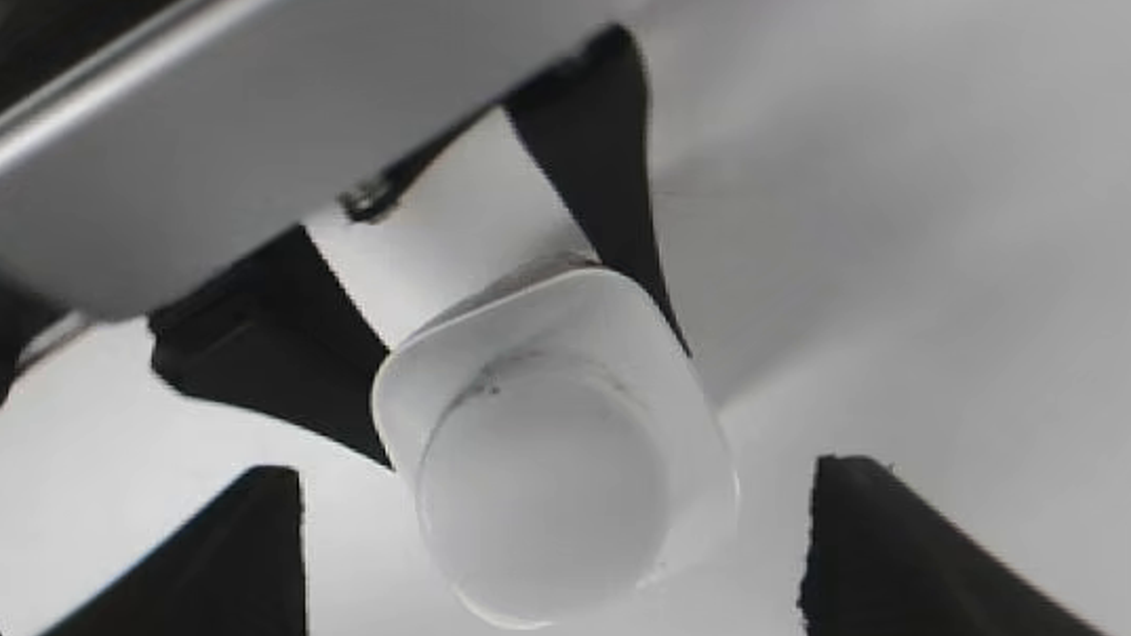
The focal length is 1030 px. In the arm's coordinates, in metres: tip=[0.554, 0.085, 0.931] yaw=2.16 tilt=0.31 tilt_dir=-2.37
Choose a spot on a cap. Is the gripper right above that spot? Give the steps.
Cap: pixel (538, 498)
Going straight down, the gripper lands at: (572, 459)
Offset right in the picture ≈ -0.005 m
Offset up in the picture ≈ -0.006 m
Picture right, in the arm's axes = (cos(yaw), sin(yaw)) = (cos(2.16), sin(2.16)) = (-0.556, 0.831)
Picture up, in the arm's axes = (-sin(yaw), cos(yaw)) = (-0.831, -0.556)
Move = offset right * picture right + offset up * picture up = -0.005 * (-0.556, 0.831) + (-0.006) * (-0.831, -0.556) = (0.008, -0.001) m
Goal = tip + move = (0.554, 0.085) + (0.008, -0.001) = (0.562, 0.084) m
Length of the move = sqrt(0.008^2 + (-0.001)^2) = 0.008 m
Lined up (within 0.02 m)? 0.008 < 0.02, so yes
